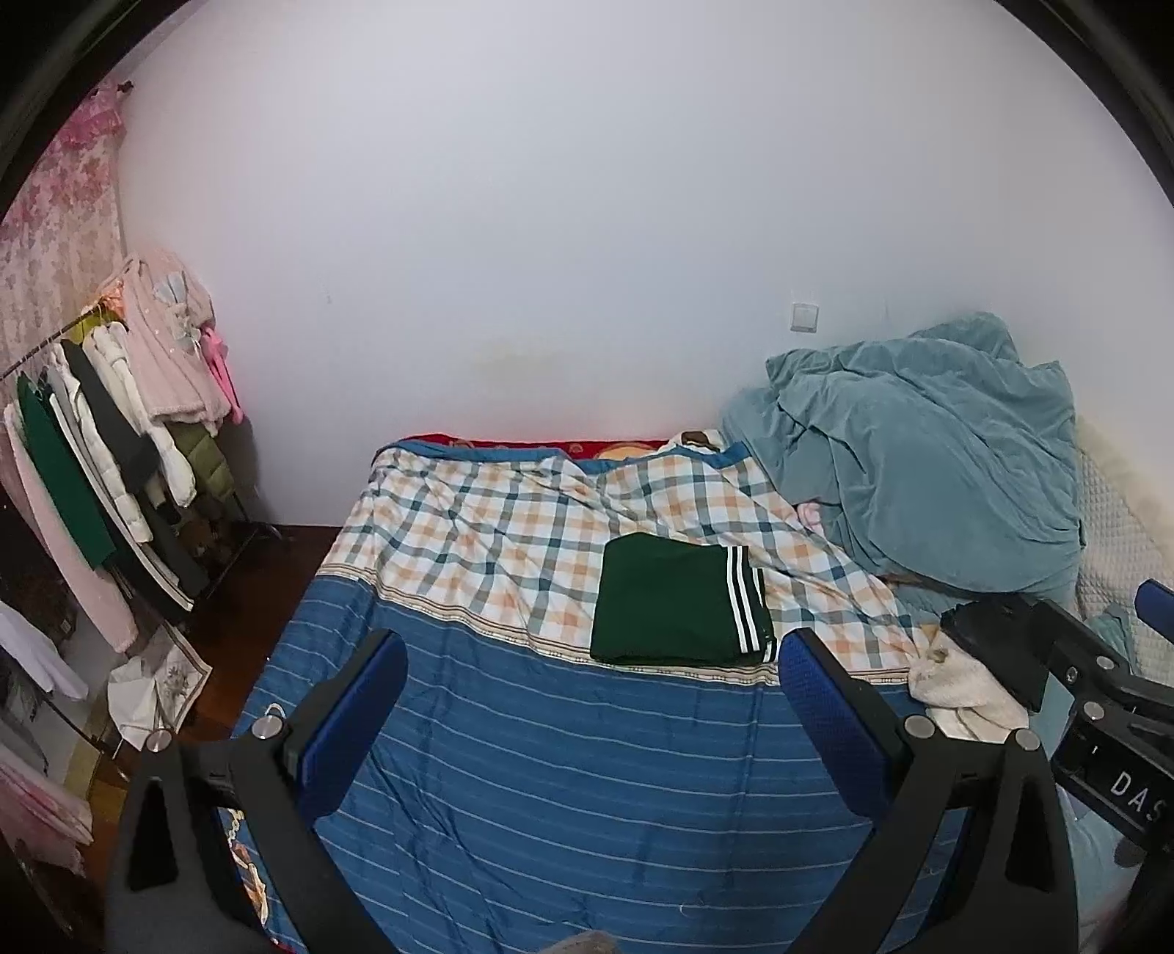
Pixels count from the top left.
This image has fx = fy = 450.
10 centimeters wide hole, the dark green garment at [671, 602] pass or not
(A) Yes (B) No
(B)
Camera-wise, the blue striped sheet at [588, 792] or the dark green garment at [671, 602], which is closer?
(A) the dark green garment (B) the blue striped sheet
(B)
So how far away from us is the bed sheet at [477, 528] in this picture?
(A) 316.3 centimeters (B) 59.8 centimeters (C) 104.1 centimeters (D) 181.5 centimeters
(C)
